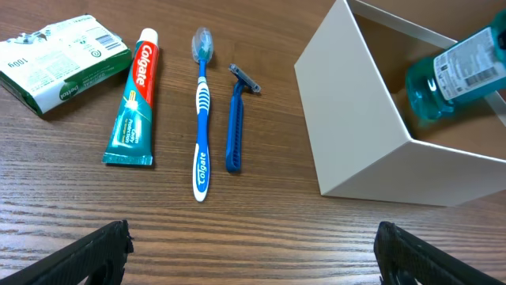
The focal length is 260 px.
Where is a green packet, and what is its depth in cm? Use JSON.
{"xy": [58, 59], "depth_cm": 18.9}
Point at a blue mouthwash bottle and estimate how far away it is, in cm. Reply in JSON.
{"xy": [451, 78], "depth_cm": 28.8}
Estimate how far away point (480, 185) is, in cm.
25.1
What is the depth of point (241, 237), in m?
0.198
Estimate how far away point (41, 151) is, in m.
0.177
